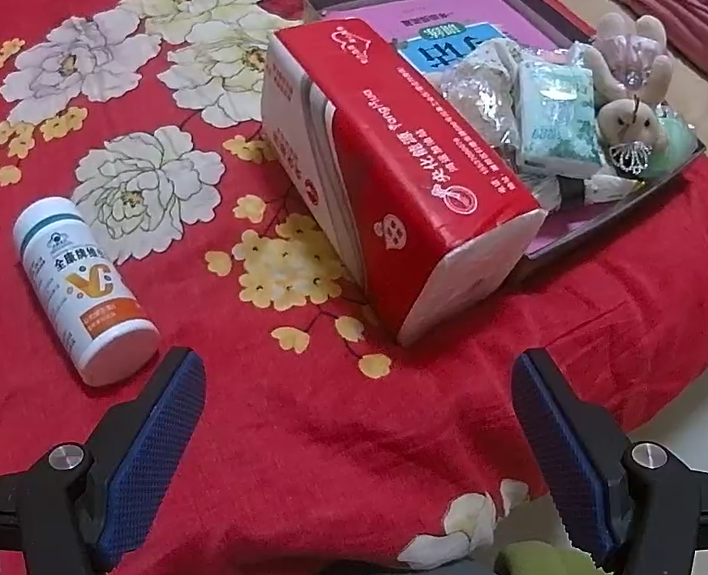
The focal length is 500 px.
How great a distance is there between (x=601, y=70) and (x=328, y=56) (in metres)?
0.198

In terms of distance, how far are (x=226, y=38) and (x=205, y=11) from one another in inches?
2.20

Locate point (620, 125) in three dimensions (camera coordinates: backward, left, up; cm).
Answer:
(-29.7, -18.5, 10.7)

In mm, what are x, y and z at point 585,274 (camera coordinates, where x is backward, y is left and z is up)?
(-300, -149, 5)

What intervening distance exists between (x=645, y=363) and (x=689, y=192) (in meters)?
0.161

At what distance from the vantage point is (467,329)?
0.896 ft

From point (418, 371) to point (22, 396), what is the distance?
21.8 centimetres

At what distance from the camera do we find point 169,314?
0.270 metres

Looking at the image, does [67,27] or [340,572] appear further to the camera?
[67,27]

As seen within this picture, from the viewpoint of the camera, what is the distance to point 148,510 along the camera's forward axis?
0.087m

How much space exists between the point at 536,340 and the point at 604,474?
203 millimetres

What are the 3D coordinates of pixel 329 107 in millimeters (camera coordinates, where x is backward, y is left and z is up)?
(-243, 13, 91)

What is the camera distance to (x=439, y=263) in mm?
209

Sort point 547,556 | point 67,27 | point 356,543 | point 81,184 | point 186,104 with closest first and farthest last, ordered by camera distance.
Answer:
point 356,543 < point 547,556 < point 81,184 < point 186,104 < point 67,27

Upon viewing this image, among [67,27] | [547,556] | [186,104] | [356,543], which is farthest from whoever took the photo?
[67,27]

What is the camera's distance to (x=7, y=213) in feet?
0.951

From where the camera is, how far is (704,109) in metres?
0.416

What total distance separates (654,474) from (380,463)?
0.547 ft

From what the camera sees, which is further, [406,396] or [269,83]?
[269,83]

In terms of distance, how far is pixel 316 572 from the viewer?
219 millimetres

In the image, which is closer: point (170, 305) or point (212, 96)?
point (170, 305)

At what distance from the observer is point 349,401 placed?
0.237m

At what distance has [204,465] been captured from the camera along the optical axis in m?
0.216
